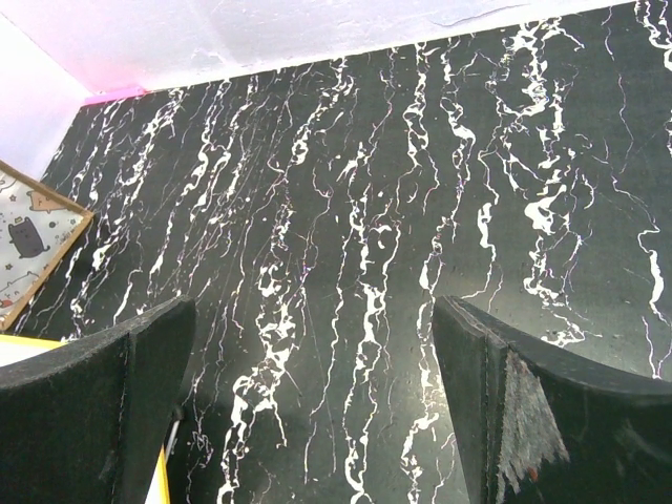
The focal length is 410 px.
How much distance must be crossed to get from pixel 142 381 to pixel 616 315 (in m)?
0.377

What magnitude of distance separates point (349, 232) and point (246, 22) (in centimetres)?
39.6

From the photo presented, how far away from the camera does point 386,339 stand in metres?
0.410

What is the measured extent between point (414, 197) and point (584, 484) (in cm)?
41.9

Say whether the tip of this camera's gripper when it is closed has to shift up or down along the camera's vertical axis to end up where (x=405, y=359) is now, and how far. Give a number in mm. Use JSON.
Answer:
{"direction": "down", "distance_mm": 82}

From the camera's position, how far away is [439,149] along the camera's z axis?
19.23 inches

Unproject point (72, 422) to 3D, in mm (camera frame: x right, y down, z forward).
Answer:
(-50, 31, 77)

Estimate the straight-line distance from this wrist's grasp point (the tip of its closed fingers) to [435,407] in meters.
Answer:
0.266

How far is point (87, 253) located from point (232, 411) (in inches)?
15.01

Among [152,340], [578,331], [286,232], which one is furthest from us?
[286,232]

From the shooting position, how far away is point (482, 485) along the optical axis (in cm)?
10.3

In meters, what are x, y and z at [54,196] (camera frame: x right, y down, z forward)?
(-0.428, -0.089, 0.619)

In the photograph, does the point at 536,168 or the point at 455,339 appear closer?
the point at 455,339

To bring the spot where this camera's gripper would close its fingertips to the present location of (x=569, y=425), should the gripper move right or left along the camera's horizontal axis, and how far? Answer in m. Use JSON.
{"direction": "right", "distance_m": 0.046}

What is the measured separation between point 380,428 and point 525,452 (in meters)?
0.316

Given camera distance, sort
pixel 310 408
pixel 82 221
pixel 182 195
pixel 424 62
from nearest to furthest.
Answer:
pixel 310 408 → pixel 424 62 → pixel 182 195 → pixel 82 221

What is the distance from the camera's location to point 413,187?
1.570 ft

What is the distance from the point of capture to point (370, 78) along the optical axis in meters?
0.586

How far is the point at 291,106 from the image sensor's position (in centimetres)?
62.0

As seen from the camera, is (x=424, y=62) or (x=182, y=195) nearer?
(x=424, y=62)

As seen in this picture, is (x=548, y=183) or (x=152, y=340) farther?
(x=548, y=183)

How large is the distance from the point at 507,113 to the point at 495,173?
0.085 metres

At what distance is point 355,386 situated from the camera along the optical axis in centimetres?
40.0

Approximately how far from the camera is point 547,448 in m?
0.074

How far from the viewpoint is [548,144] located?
44.1 cm

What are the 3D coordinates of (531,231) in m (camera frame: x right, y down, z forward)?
(0.192, -0.024, 0.406)

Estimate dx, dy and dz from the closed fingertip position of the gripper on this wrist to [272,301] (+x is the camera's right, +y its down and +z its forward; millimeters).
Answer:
(-66, 36, 328)
